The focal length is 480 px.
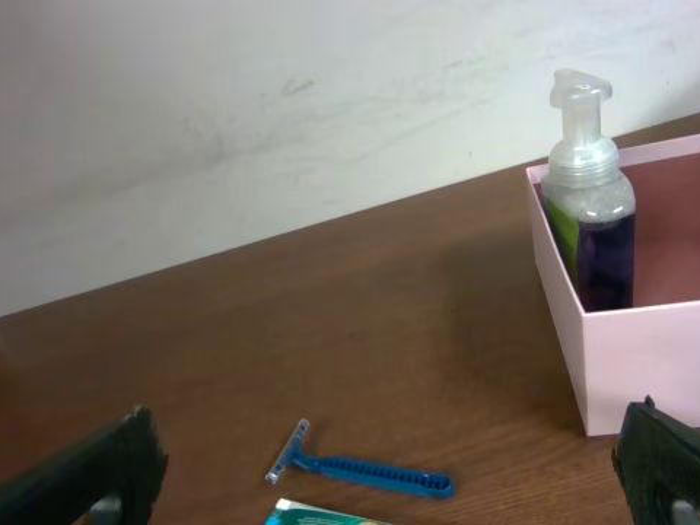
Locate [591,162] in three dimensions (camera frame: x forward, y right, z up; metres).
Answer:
(0.274, 0.146, 0.061)

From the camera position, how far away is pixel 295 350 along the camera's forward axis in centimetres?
42.0

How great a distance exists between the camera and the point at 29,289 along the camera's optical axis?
0.686m

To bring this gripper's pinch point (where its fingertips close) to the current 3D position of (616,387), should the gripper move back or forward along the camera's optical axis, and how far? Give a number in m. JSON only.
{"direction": "forward", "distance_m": 0.138}

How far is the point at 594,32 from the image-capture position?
1.755 feet

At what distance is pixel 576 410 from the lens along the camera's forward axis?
0.278 metres

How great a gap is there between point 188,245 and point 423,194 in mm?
322

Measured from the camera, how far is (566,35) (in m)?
0.537

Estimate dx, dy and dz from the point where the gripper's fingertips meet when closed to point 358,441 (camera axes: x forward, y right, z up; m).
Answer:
(0.220, -0.002, -0.085)

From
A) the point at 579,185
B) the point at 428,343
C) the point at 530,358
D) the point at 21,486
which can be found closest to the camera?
the point at 21,486

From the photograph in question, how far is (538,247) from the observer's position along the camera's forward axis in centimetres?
37.5

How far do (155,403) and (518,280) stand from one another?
0.331 meters

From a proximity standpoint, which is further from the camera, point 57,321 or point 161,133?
point 57,321

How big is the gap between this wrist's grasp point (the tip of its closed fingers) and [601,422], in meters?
0.209

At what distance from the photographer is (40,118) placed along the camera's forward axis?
1.900 feet

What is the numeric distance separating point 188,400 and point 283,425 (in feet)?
0.347

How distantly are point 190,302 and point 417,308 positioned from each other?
283 mm

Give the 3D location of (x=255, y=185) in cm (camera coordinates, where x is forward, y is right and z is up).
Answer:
(62.0, -11.9, 9.8)

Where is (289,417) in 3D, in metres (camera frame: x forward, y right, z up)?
(0.354, -0.044, -0.115)

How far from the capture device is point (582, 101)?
267 mm

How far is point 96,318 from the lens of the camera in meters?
0.601

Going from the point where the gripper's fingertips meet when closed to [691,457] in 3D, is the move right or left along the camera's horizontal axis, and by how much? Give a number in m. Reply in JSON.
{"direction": "right", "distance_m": 0.044}

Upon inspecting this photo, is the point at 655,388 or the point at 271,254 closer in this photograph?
the point at 655,388

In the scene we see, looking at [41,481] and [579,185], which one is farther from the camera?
[579,185]

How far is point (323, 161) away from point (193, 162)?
159mm

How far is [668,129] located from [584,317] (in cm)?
50.1

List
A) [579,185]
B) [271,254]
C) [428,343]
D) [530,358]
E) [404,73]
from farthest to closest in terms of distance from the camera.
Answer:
[271,254] → [404,73] → [428,343] → [530,358] → [579,185]
